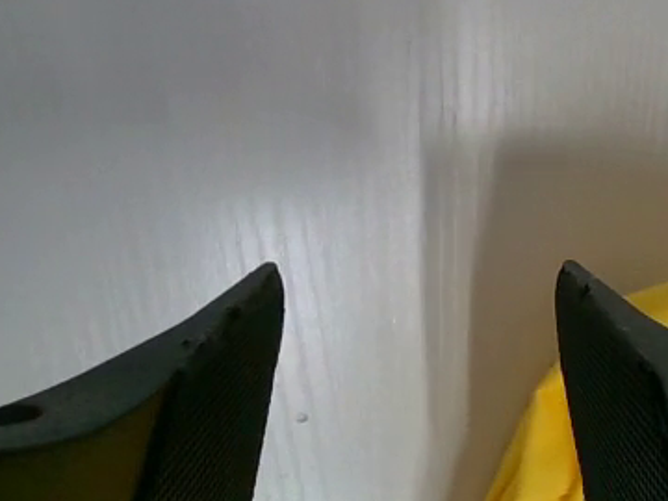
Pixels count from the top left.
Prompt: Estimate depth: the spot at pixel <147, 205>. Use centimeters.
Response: 19.0 cm.

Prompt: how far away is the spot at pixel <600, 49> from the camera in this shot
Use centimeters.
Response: 19.4 cm.

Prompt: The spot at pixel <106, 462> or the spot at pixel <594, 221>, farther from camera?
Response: The spot at pixel <594, 221>.

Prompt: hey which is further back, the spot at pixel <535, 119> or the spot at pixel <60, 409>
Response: The spot at pixel <535, 119>.

